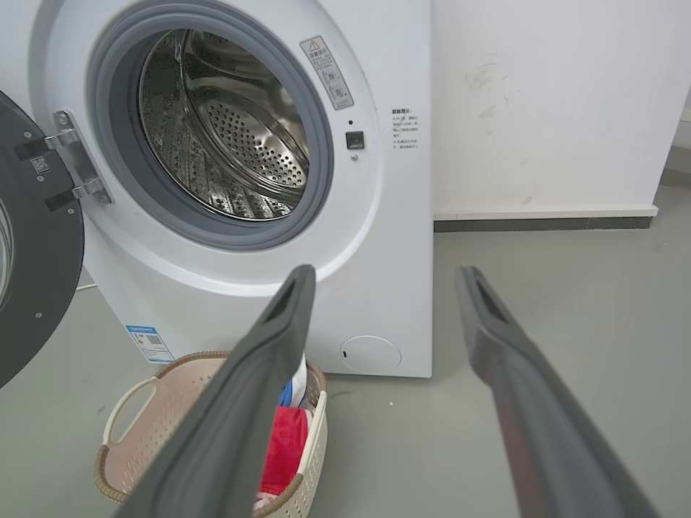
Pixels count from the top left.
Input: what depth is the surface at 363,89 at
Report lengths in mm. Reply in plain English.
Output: I'd estimate 410 mm.
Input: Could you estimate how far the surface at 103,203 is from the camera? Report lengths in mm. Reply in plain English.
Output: 590 mm or so.
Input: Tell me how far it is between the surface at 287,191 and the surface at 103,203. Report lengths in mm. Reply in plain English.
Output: Just about 413 mm.
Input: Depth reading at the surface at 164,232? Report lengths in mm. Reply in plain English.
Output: 604 mm, roughly.
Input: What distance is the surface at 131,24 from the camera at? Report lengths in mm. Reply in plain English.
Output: I'd estimate 422 mm.
